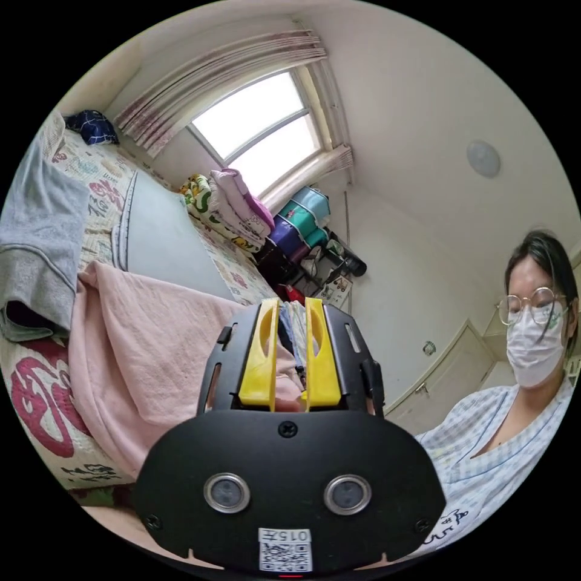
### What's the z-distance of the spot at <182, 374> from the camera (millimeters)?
The depth is 282 mm.

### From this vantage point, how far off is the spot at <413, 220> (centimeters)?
About 301 cm.

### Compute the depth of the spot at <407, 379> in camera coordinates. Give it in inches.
Depth: 97 in.

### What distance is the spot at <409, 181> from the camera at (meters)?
Maybe 2.35 m.

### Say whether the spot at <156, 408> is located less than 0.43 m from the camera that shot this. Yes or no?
yes

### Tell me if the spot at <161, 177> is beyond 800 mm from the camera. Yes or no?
yes

